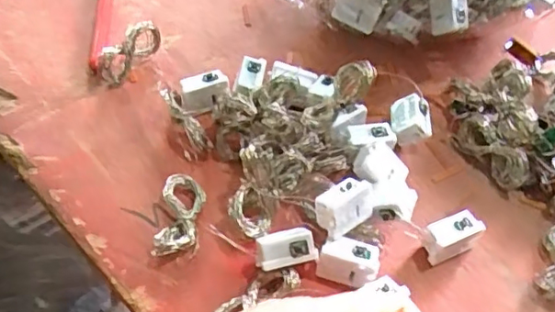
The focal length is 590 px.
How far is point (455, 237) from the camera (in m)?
0.28
